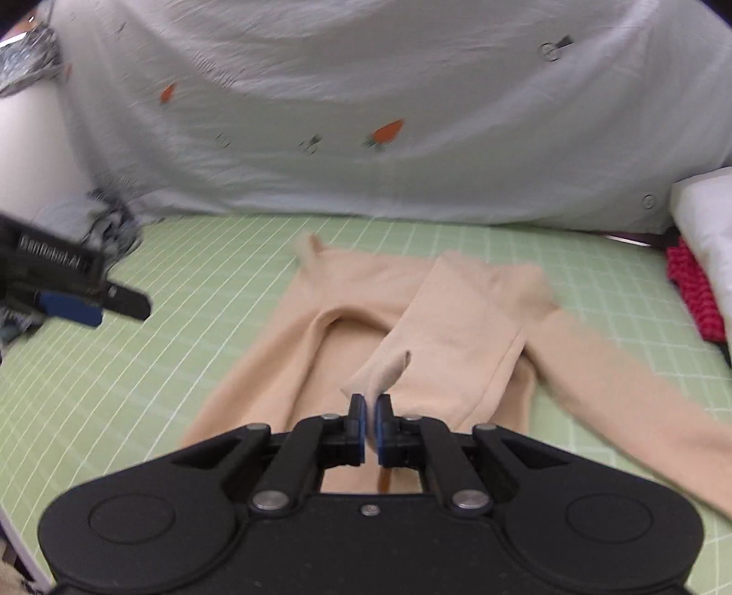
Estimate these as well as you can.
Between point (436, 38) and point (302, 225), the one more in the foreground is point (436, 38).
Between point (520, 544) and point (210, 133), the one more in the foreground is point (520, 544).
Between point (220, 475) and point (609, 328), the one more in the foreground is point (220, 475).
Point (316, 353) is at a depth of 32.0 cm.
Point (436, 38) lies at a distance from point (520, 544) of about 50.2 cm.
